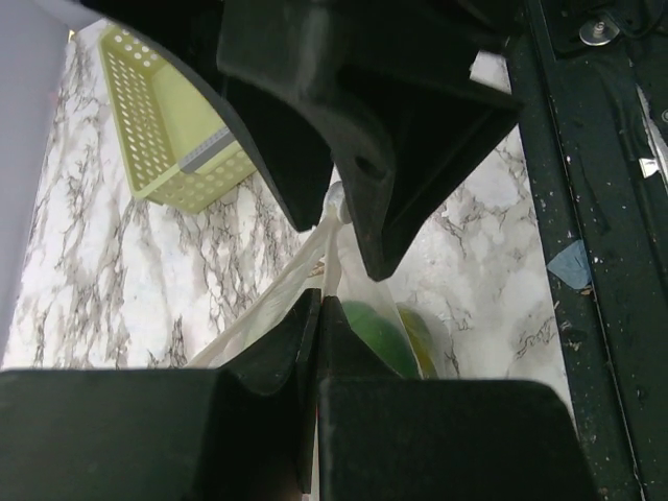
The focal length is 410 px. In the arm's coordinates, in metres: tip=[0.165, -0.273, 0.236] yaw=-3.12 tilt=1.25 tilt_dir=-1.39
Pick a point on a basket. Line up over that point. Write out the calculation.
Basket: pixel (184, 159)
Going straight down, the gripper lands at: (443, 357)
Error right in the picture ≈ -0.216 m
Error up in the picture ≈ 0.193 m
Picture right, in the arm's axes = (cos(yaw), sin(yaw)) = (cos(-3.12), sin(-3.12)) = (-1.000, -0.022)
Picture up, in the arm's axes = (-sin(yaw), cos(yaw)) = (0.022, -1.000)
Move = error right · picture right + error up · picture up = -0.216 · (-1.000, -0.022) + 0.193 · (0.022, -1.000) = (0.220, -0.188) m
New position = tip + move = (0.165, -0.273) + (0.220, -0.188) = (0.385, -0.461) m
Length of the move = √(0.220² + (-0.188)²) = 0.289 m
Lined up already (within 0.02 m)? 0.289 ≥ 0.02, so no
